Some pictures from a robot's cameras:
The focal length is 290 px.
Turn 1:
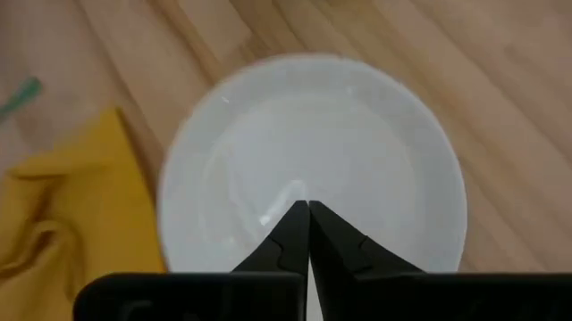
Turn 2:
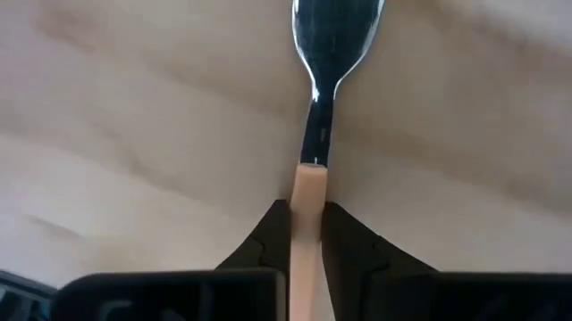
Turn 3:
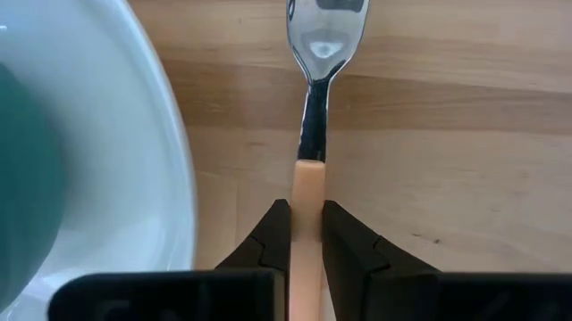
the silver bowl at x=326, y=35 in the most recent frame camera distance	9.1 centimetres
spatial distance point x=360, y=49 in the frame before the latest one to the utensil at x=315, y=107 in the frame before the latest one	1.9 centimetres
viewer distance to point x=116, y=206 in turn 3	12.0 centimetres
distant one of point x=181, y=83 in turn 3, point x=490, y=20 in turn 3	point x=181, y=83 in turn 3
